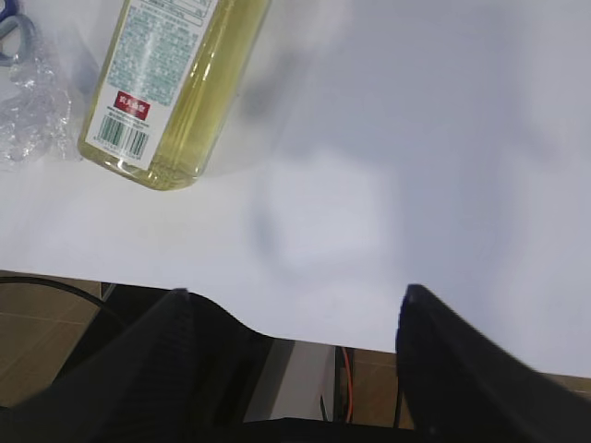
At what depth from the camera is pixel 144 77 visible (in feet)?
0.748

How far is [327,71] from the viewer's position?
0.277 m

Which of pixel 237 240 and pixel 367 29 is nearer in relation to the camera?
pixel 367 29

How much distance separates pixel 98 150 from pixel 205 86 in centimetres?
6.5

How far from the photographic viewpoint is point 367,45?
27.1 cm

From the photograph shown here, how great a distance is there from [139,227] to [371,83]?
0.180 m

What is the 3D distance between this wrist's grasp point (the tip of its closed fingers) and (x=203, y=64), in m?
0.152

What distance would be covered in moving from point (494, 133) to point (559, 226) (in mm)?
67

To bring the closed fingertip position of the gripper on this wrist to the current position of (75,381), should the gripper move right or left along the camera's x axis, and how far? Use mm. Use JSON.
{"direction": "left", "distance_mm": 35}

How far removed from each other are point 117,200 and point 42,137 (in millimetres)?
60

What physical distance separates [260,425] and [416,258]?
0.166m

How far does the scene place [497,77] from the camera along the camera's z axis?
263mm

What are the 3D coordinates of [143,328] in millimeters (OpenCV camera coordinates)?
(-32, 25, 93)

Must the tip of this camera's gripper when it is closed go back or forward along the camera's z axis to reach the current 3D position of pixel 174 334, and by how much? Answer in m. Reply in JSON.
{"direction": "back", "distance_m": 0.021}

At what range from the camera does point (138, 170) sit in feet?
0.776

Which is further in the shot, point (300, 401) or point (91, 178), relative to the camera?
point (300, 401)

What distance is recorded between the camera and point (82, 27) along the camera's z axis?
0.966ft

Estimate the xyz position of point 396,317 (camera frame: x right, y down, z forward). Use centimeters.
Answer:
(6.3, 7.3, 29.2)

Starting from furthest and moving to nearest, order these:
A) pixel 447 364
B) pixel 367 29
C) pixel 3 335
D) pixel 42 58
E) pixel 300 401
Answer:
pixel 3 335, pixel 300 401, pixel 42 58, pixel 367 29, pixel 447 364

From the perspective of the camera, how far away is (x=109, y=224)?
31.2cm

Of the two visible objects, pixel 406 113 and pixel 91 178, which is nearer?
pixel 406 113

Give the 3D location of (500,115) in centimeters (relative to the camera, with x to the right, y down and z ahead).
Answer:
(11.8, -5.2, 26.6)

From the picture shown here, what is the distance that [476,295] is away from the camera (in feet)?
0.927

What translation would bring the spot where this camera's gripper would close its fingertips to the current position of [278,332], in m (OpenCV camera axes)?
(-0.012, 0.061, 0.185)

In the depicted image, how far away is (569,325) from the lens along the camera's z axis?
0.277 meters

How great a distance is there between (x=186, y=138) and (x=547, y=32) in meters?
0.209

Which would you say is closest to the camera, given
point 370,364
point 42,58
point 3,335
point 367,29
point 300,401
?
point 367,29
